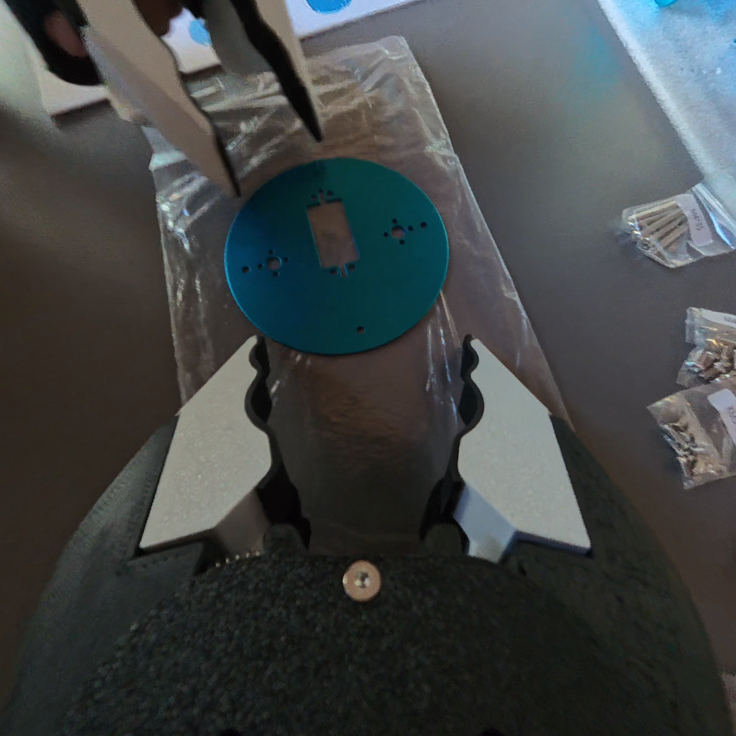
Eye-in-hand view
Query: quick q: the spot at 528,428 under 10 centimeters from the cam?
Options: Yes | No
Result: Yes
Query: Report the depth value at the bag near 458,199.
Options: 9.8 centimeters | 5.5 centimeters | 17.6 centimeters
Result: 17.6 centimeters
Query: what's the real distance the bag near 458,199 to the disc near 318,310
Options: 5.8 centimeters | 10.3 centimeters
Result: 10.3 centimeters
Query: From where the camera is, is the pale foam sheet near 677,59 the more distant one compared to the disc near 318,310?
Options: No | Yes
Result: Yes
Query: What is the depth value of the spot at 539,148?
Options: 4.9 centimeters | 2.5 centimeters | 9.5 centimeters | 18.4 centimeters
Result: 18.4 centimeters
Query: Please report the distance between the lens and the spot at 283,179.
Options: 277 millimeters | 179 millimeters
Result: 179 millimeters
